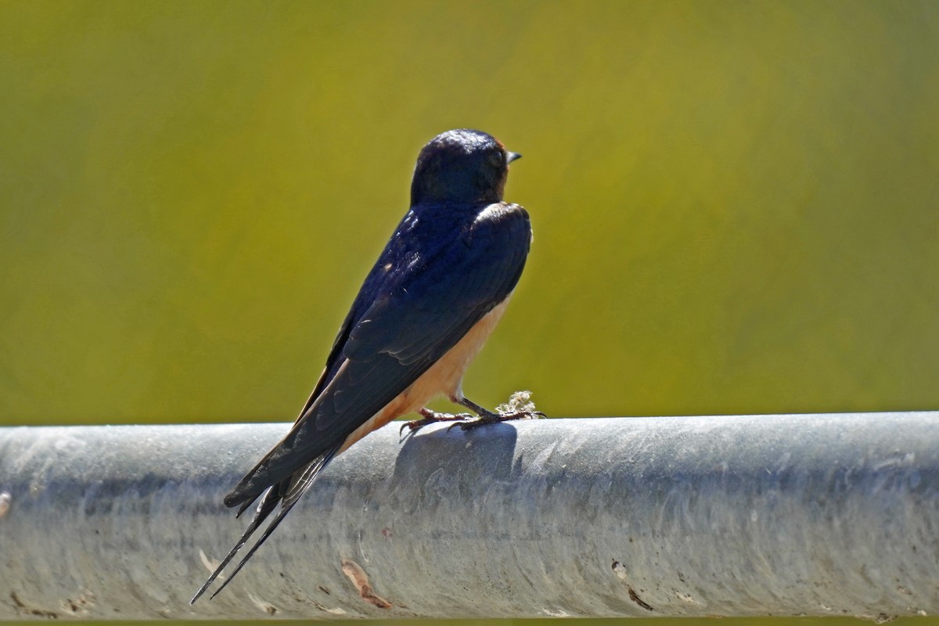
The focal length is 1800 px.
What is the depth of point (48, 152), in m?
0.661
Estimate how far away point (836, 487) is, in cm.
32.8
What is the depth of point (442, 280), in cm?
49.1
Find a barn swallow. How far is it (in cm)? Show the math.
Location: (404, 325)
Edges: (189, 602), (516, 156)
Size in pixels = sqrt((516 - 189)^2 + (602 - 156)^2) = 553 px
Actual size: about 15.0 cm
Depth = focal length * actual size / size in pixels = 1800 * 15.0 / 553 = 48.8 cm
